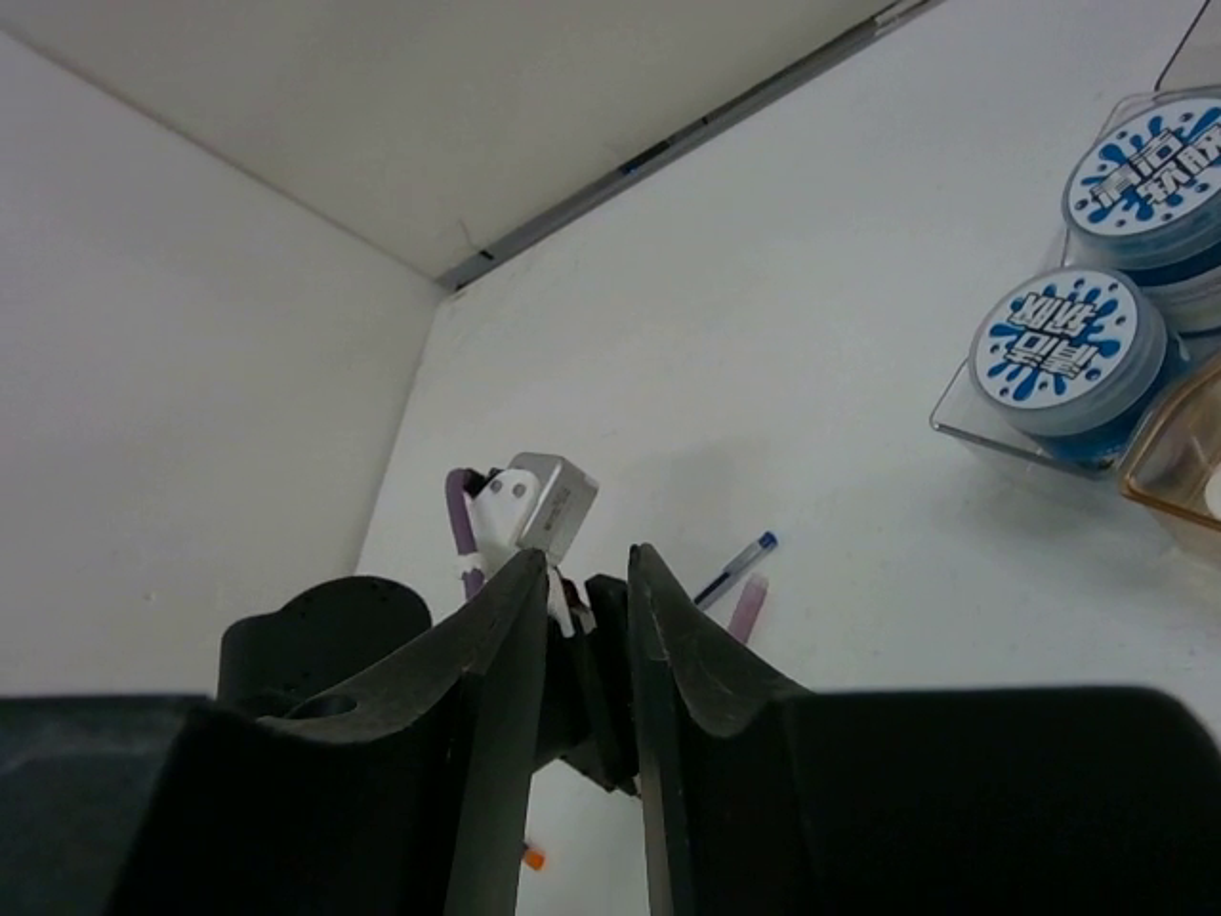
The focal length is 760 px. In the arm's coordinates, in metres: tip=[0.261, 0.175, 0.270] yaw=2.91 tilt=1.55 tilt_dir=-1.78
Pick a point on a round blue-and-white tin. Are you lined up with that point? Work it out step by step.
Round blue-and-white tin: pixel (1075, 352)
Going straight down, the gripper lands at: (1070, 786)
Error right in the image ≈ 0.076 m
Error up in the image ≈ 0.121 m
Image right, in the arm's axes = (cos(yaw), sin(yaw)) = (cos(2.91), sin(2.91)) = (-0.973, 0.230)
Image up, in the arm's axes = (-sin(yaw), cos(yaw)) = (-0.230, -0.973)
Move = error right × image right + error up × image up = 0.076 × (-0.973, 0.230) + 0.121 × (-0.230, -0.973) = (-0.102, -0.100) m
Goal = tip + move = (0.261, 0.175) + (-0.102, -0.100) = (0.159, 0.075) m
Length of the move = √((-0.102)² + (-0.100)²) = 0.143 m
Lined up (within 0.02 m)? 0.143 ≥ 0.02, so no
